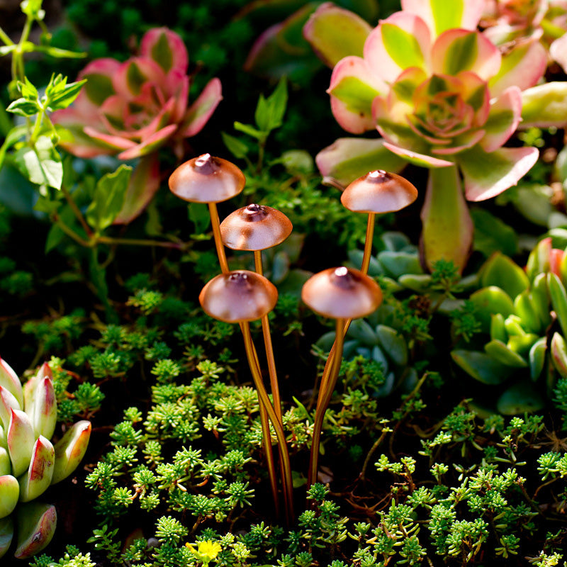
Of the mushroom stem at (273,420) and the metal mushroom sculpture at (339,307), the one farther from the camera is the mushroom stem.
The copper mushroom ornament at (242,310) has a depth from the camera of 0.401 meters.
Straight-line distance, the mushroom stem at (273,420) to the mushroom cap at (378,193): 0.125 meters.
Along the viewing axis, the surface at (464,109) lies beyond the mushroom cap at (378,193) by 0.164 meters.
The straight-line distance between the copper mushroom ornament at (242,310) and the surface at (464,109) is 0.263 meters.
From the lens, the surface at (523,192) is about 0.657 meters away.
Along the camera's viewing axis, the surface at (427,124) is 0.602 meters out.
Judging by eye, the surface at (13,336) is 0.634 meters from the camera.
